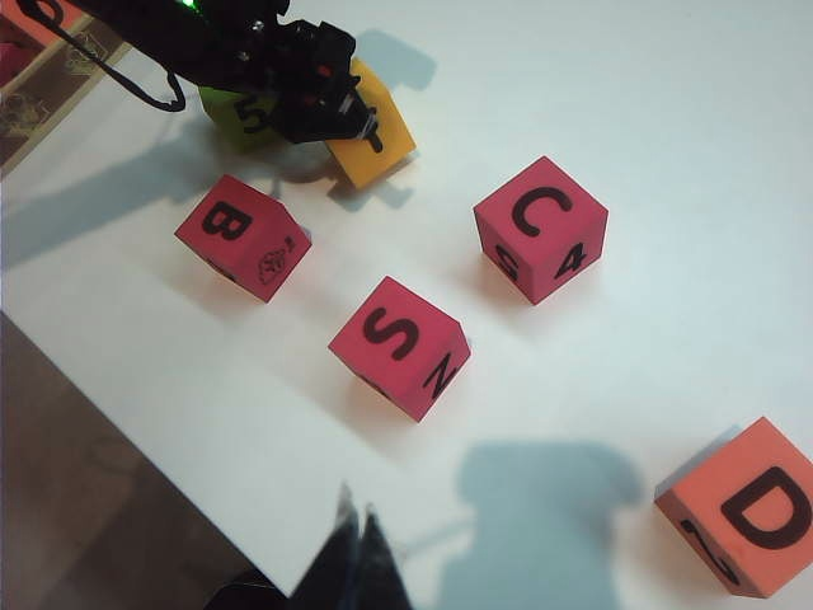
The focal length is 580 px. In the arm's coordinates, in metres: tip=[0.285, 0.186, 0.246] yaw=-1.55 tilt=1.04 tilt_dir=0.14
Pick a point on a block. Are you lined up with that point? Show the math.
Block: at (540, 225)
Spot straight below the gripper: (489, 580)
Gap right in the image ≈ 0.039 m
Gap up in the image ≈ 0.167 m
Image right, in the arm's axes = (cos(yaw), sin(yaw)) = (cos(-1.55), sin(-1.55)) = (0.021, -1.000)
Image up, in the arm's axes = (-sin(yaw), cos(yaw)) = (1.000, 0.021)
Move = gap right × image right + gap up × image up = 0.039 × (0.021, -1.000) + 0.167 × (1.000, 0.021) = (0.168, -0.035) m
New position = tip + move = (0.285, 0.186) + (0.168, -0.035) = (0.453, 0.151) m
Length of the move = √(0.168² + (-0.035)²) = 0.172 m
Lined up (within 0.02 m)? 0.172 ≥ 0.02, so no
